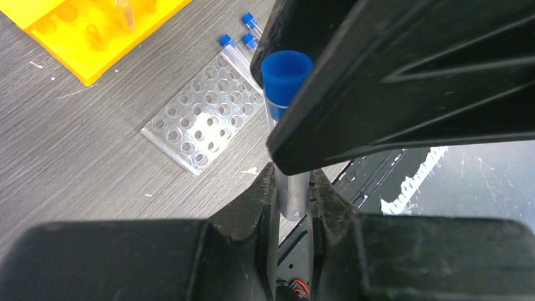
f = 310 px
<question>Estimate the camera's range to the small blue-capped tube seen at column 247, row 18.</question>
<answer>36.9 centimeters.</answer>
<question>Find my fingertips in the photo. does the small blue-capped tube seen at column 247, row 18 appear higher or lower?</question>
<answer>Higher.</answer>
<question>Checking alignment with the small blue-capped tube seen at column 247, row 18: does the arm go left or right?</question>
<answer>Left.</answer>
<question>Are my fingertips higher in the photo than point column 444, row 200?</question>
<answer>Yes.</answer>
